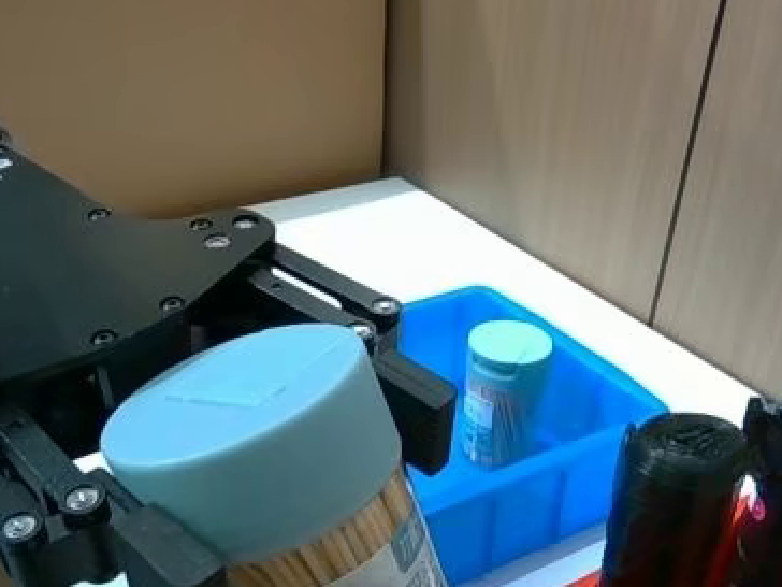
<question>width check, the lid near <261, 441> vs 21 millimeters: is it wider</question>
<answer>Yes.</answer>
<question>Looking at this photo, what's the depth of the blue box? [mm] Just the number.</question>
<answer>423</answer>
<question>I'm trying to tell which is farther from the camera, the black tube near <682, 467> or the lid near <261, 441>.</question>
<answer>black tube</answer>
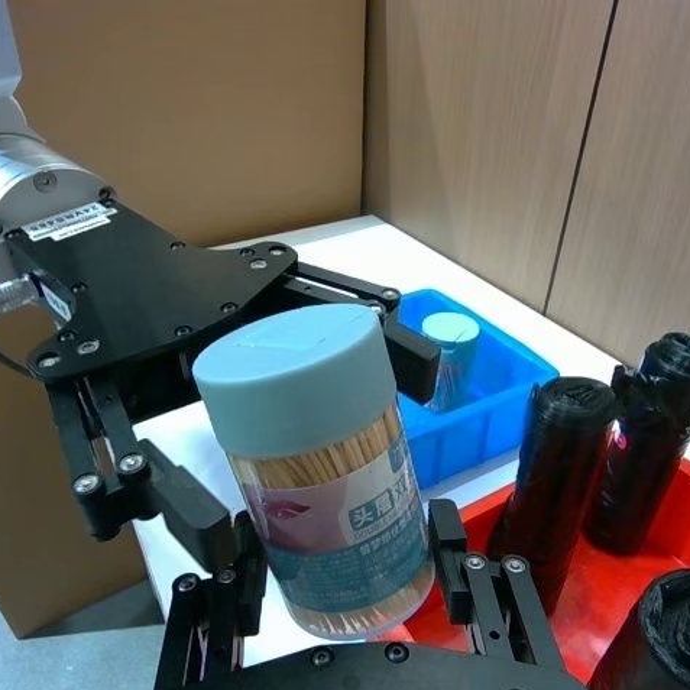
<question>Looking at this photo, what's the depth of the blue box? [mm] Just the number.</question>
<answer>426</answer>
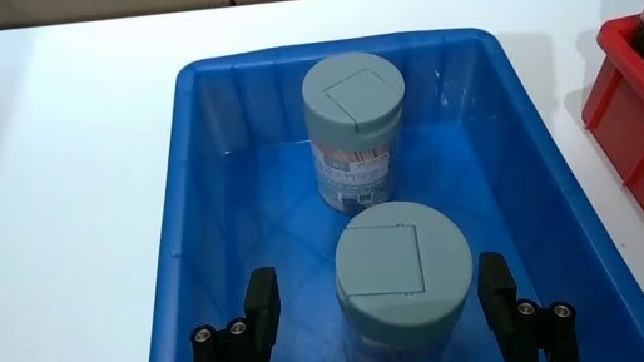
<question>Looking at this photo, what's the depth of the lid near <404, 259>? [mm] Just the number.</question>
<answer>169</answer>
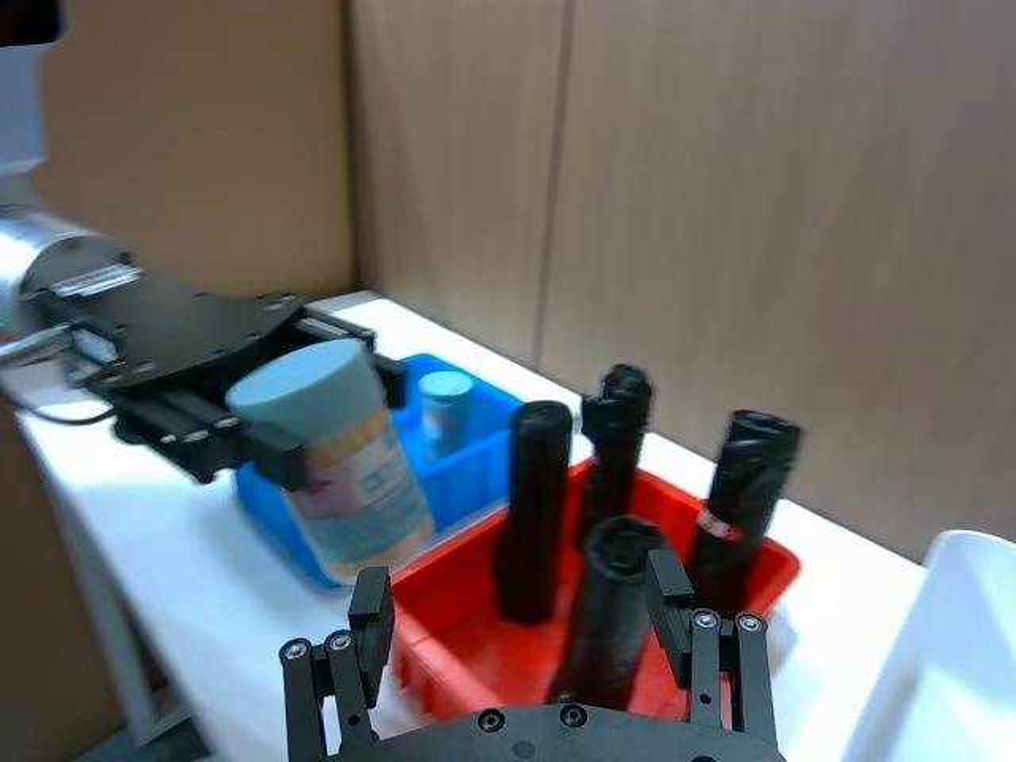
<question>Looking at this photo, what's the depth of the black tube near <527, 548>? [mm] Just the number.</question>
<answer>413</answer>
